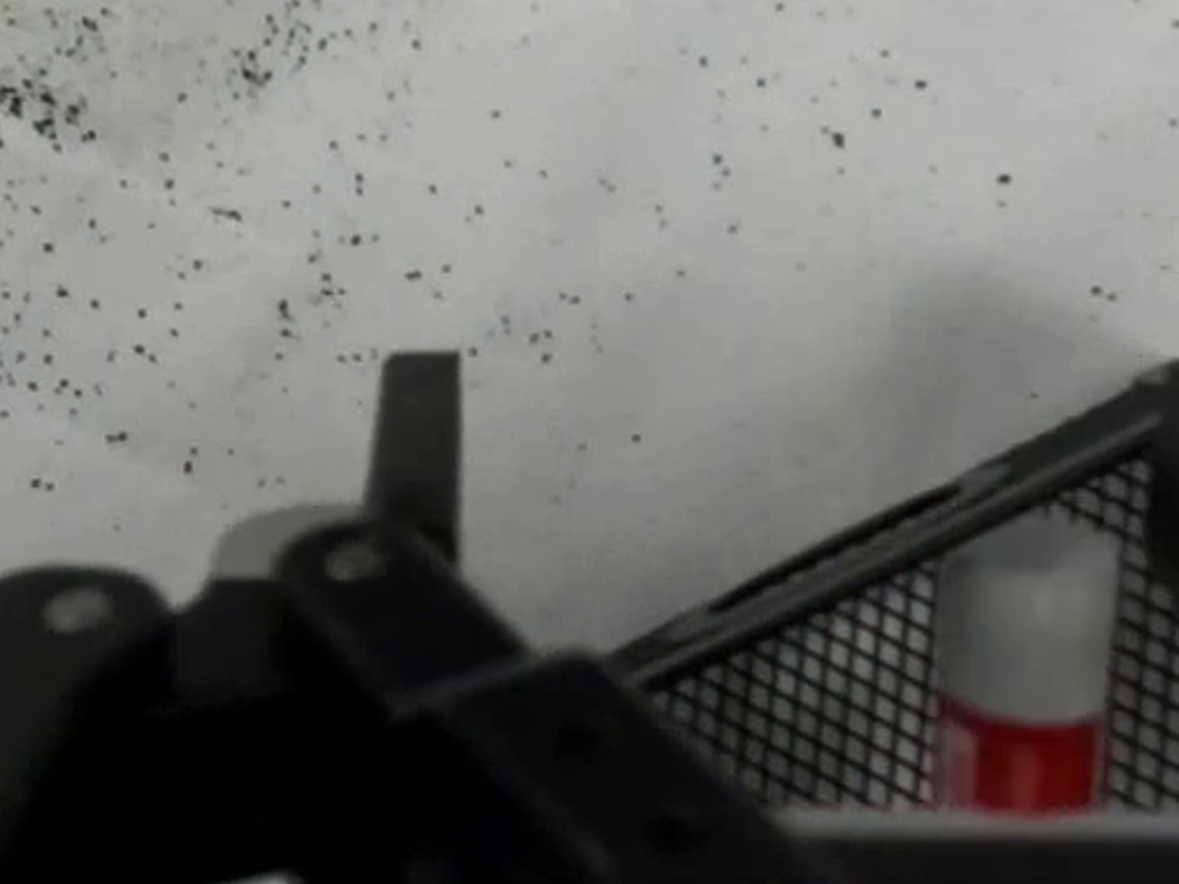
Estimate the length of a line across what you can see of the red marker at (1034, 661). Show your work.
Actual span ~ 2.0 cm
Endpoints: (934, 657), (1110, 665)
Span in the image = sqrt((1110 - 934)**2 + (665 - 657)**2) = 176 px
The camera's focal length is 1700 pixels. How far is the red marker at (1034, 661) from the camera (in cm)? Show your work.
Distance = focal length * actual span / span in the image = 1700 * 2.0 / 176 = 19.3 cm
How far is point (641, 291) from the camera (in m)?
0.236
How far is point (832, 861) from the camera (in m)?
0.091
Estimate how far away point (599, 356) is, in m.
0.236
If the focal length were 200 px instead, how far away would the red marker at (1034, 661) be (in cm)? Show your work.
Distance = focal length * actual span / span in the image = 200 * 2.0 / 176 = 2.3 cm
